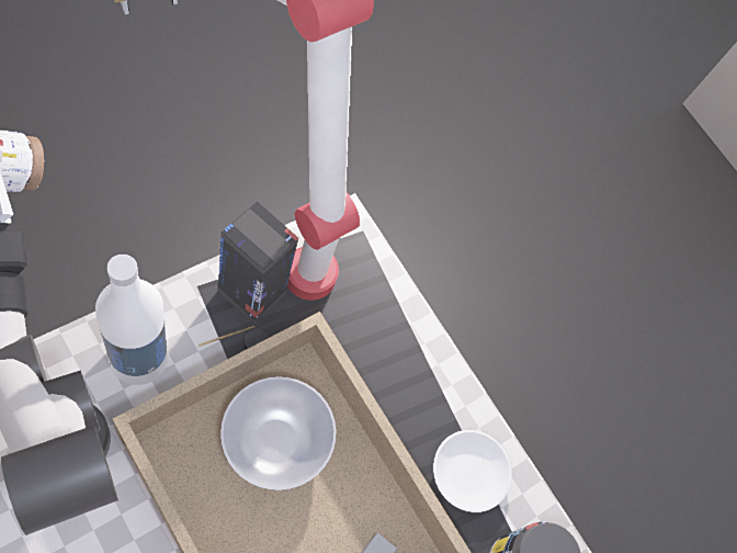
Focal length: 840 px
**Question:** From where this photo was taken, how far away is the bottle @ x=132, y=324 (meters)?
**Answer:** 0.97

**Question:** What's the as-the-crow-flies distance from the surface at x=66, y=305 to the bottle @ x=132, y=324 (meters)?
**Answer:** 0.93

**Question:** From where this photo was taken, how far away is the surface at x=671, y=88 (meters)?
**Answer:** 2.41

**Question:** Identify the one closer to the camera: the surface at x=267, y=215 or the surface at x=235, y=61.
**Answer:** surface at x=267, y=215

